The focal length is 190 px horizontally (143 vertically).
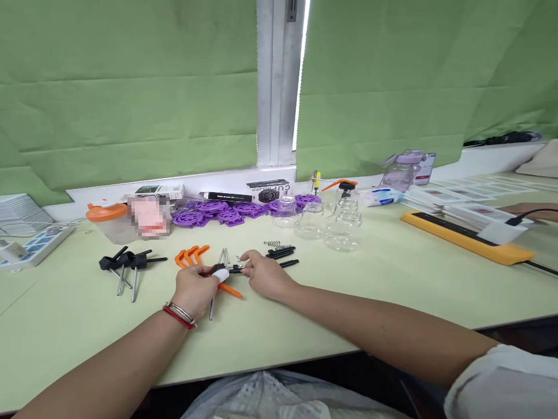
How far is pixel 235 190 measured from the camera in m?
0.676

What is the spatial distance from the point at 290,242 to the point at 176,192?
15.36 inches

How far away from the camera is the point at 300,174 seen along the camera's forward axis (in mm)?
739

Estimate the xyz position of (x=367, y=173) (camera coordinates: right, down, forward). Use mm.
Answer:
(342, -196, 857)

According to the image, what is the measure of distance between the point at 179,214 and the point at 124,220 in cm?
16.3

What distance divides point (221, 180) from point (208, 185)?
2.25 inches

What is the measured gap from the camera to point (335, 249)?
0.486 meters

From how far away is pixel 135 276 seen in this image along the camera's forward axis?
323 millimetres

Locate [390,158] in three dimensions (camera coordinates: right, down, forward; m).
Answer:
(0.375, -0.238, 0.764)

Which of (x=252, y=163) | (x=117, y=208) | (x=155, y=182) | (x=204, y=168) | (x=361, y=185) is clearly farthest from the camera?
(x=361, y=185)

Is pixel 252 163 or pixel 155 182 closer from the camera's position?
pixel 155 182

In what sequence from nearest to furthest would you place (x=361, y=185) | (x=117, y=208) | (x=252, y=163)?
(x=117, y=208), (x=252, y=163), (x=361, y=185)

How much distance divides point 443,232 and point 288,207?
36.8 cm

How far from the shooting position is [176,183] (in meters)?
0.584

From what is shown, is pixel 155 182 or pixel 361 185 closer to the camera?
pixel 155 182

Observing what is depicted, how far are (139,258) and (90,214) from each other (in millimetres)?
207

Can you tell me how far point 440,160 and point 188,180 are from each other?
1.008 metres

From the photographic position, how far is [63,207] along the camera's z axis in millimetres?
502

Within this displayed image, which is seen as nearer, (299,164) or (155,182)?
(155,182)

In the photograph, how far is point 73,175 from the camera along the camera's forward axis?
0.454 m

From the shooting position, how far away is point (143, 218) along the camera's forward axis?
0.437 m

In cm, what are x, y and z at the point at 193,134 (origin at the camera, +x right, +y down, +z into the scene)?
(-25.9, -30.5, 52.5)

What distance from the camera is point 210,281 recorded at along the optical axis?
279mm
